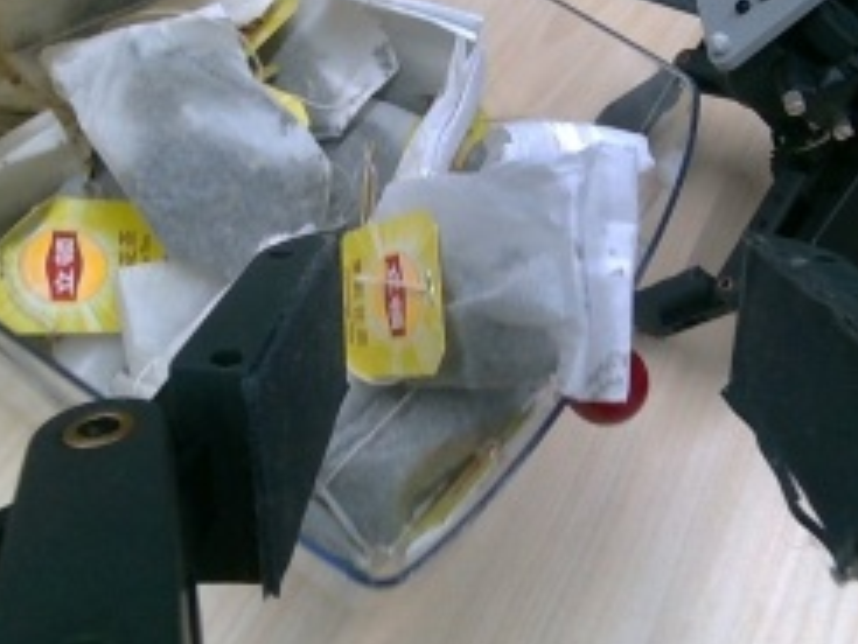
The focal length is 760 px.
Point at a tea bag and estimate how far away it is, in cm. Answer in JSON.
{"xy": [218, 166], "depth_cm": 15.5}
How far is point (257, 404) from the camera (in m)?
0.07
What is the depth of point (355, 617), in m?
0.24
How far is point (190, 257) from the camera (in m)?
0.15
